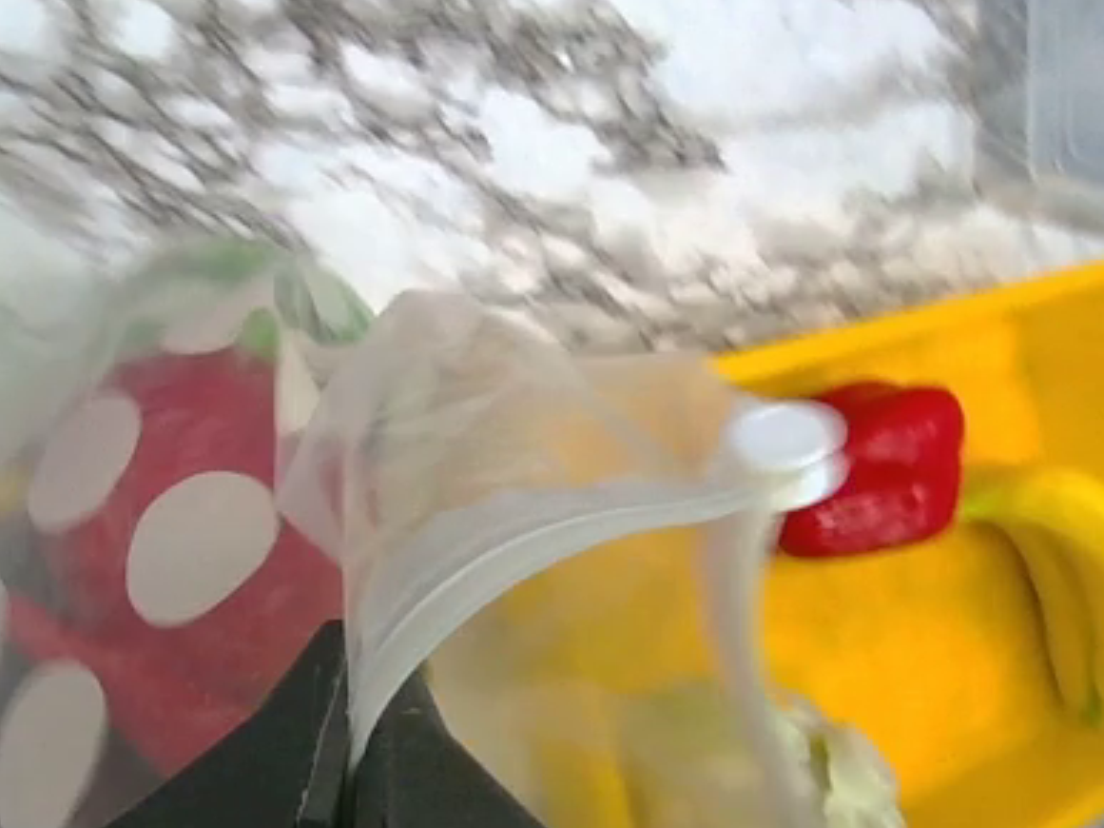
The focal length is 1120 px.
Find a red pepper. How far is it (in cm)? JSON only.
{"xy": [902, 446], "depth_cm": 44.3}
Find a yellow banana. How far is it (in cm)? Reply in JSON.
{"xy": [1099, 538], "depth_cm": 50.2}
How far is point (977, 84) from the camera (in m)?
0.566
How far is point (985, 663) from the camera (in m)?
0.562
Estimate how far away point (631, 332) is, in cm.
46.2
